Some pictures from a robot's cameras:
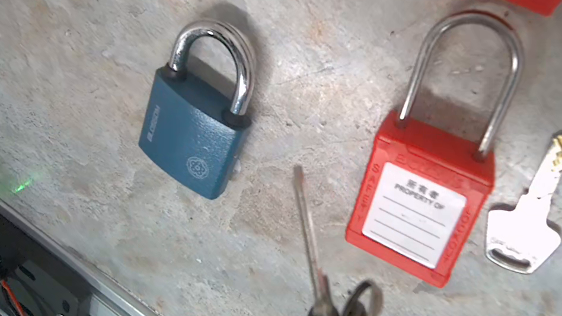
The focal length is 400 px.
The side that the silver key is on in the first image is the right.
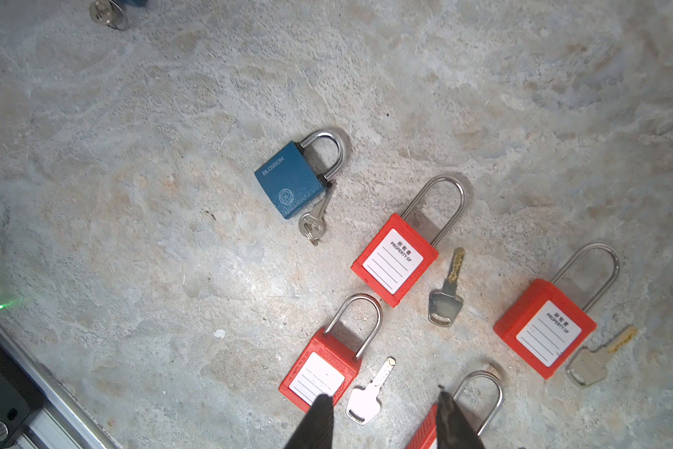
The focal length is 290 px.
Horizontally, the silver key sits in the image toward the right.
